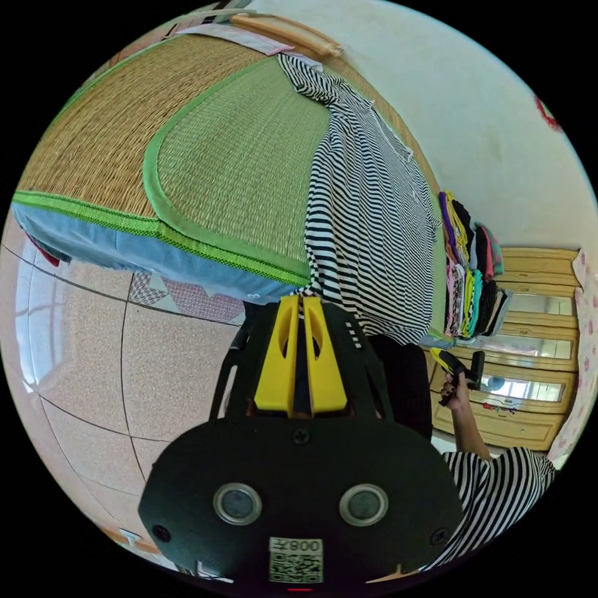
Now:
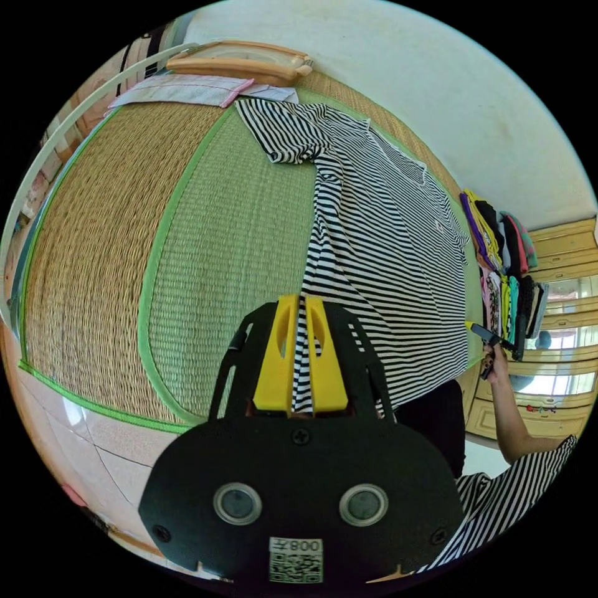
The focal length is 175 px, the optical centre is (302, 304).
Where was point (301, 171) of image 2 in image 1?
[316, 107]
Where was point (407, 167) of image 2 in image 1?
[397, 145]
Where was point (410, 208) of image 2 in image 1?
[393, 170]
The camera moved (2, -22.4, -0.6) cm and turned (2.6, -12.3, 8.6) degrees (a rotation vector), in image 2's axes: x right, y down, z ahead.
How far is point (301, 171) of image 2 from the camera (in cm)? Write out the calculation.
Match in image 1: (316, 107)
Lens distortion: too large to triangulate
Depth by eye ~ 28.3 cm
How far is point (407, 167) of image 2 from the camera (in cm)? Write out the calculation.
Match in image 1: (397, 145)
Lens distortion: too large to triangulate
Depth by eye ~ 45.9 cm
